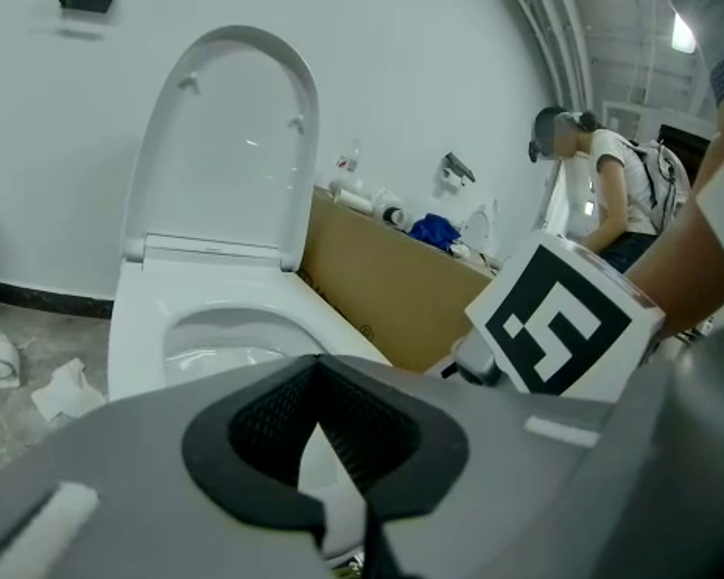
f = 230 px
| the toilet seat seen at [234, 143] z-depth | 15.0 in. |
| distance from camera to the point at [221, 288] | 15.1 in. |
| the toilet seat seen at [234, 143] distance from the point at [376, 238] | 14.1 in. |
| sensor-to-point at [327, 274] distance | 20.6 in. |
